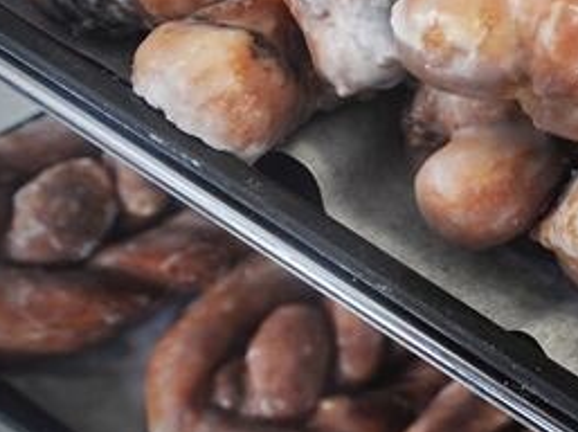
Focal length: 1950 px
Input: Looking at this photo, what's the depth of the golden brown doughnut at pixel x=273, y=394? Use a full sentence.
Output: Relative to the camera, the golden brown doughnut at pixel x=273, y=394 sits at a depth of 75.5 cm.
